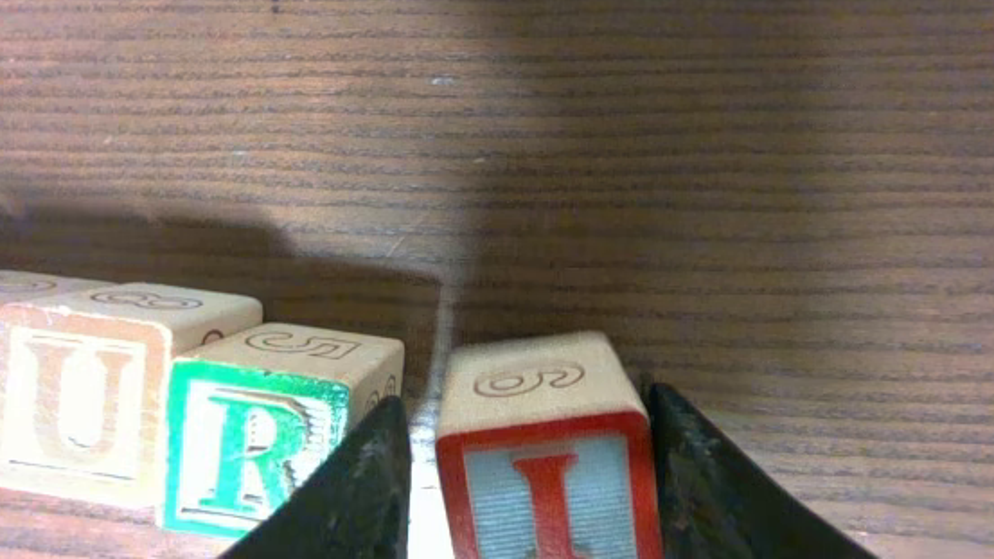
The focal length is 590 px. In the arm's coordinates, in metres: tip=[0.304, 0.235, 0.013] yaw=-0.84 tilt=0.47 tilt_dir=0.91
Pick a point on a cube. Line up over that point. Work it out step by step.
Cube: at (543, 423)
Going straight down, the gripper lands at: (514, 447)
Error right in the picture ≈ 0.005 m
Error up in the picture ≈ 0.007 m
Picture right, in the arm's axes = (cos(yaw), sin(yaw)) = (cos(-0.84), sin(-0.84)) = (0.667, -0.745)
Picture up, in the arm's axes = (-sin(yaw), cos(yaw)) = (0.745, 0.667)
Move = error right · picture right + error up · picture up = 0.005 · (0.667, -0.745) + 0.007 · (0.745, 0.667) = (0.009, 0.001) m
Goal = tip + move = (0.304, 0.235) + (0.009, 0.001) = (0.313, 0.236) m
Distance to move = √(0.009² + 0.001²) = 0.009 m
Lined up before the move (within 0.02 m)? 0.009 < 0.02, so yes
